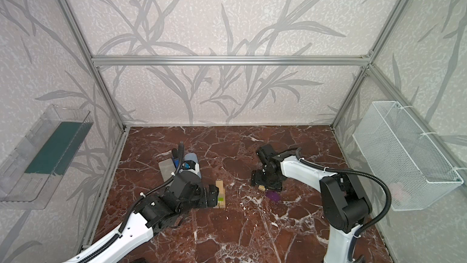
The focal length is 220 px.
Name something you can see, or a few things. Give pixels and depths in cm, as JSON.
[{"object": "white wire basket", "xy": [403, 174], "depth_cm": 80.3}, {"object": "green sheet in bin", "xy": [55, 155], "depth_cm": 63.9}]
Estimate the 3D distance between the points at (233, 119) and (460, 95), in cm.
87.1
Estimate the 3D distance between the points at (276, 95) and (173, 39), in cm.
55.9
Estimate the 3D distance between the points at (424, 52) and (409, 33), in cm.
11.1
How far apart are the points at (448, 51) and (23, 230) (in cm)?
136.8
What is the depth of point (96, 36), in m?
0.899
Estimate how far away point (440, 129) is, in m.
0.694
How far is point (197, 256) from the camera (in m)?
0.815
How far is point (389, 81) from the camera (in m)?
0.886
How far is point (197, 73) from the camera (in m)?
1.043
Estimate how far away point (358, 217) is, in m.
0.528
